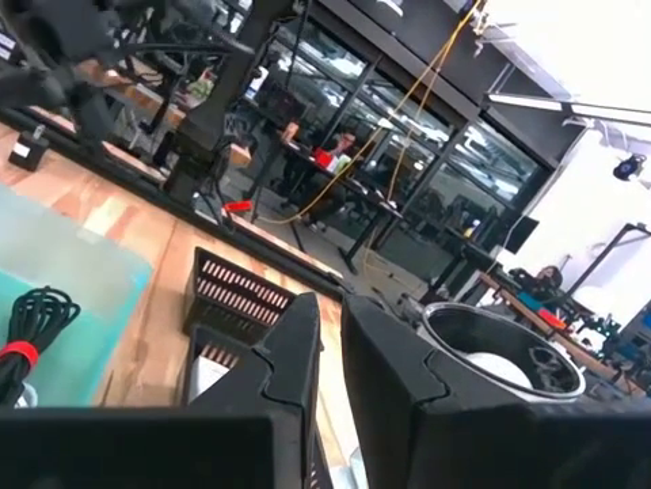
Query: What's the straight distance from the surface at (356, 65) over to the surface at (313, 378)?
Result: 4.2 metres
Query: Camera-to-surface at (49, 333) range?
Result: 0.3 metres
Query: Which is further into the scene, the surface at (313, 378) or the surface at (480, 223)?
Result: The surface at (480, 223)
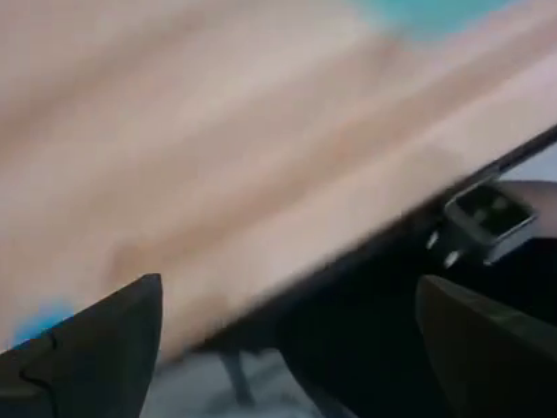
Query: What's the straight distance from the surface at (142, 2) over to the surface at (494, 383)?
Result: 0.2 metres
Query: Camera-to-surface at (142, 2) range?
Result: 0.2 metres
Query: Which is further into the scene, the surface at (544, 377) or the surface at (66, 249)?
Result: The surface at (66, 249)
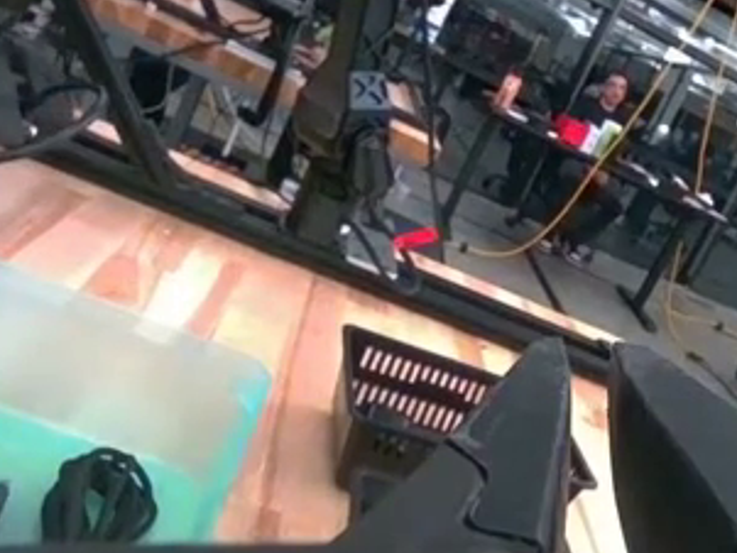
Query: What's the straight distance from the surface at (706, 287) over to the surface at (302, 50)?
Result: 3.2 metres
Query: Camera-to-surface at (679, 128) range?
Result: 4.0 metres
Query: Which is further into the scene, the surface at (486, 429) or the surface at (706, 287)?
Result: The surface at (706, 287)
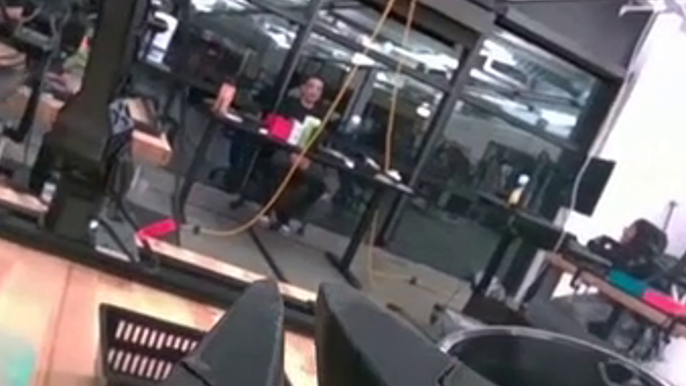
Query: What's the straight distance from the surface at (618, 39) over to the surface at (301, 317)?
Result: 4.3 metres
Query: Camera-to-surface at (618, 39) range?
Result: 4.6 metres
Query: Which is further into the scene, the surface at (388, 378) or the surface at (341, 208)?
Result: The surface at (341, 208)
